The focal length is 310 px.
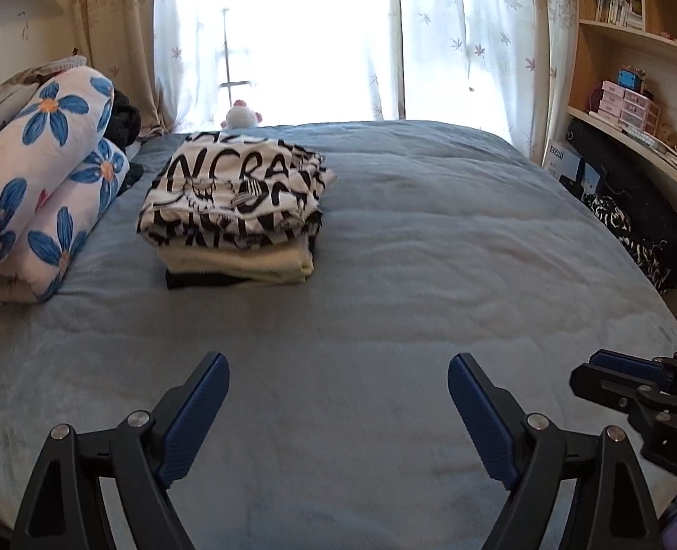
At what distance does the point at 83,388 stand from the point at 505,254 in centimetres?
81.6

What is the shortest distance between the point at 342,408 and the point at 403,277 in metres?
0.260

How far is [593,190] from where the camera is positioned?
917mm

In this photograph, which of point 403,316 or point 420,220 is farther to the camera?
point 420,220

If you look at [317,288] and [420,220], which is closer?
[317,288]

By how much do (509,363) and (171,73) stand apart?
1552 mm

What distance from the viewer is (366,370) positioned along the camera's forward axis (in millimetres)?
394

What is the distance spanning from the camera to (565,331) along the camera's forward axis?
422 millimetres

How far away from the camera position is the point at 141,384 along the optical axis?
0.363 metres

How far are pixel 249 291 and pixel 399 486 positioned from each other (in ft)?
1.209

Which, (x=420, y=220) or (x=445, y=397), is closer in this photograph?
(x=445, y=397)

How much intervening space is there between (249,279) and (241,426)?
0.253 metres

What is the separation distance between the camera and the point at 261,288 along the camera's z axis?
0.500 m

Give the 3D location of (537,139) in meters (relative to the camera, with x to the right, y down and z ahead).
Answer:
(0.949, -0.641, 1.144)

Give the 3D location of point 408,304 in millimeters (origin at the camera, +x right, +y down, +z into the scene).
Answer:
(111, 47, 484)

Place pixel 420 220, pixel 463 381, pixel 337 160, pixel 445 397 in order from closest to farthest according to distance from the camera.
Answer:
pixel 463 381
pixel 445 397
pixel 420 220
pixel 337 160

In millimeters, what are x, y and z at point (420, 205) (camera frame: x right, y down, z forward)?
(194, -164, 703)

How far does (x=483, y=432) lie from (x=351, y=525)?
262mm

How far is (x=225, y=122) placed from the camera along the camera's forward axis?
1213mm

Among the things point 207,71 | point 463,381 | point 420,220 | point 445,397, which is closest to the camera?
point 463,381

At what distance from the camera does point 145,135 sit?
1.103 m

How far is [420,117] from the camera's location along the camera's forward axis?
122.8 cm

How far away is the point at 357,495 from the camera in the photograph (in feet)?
0.878
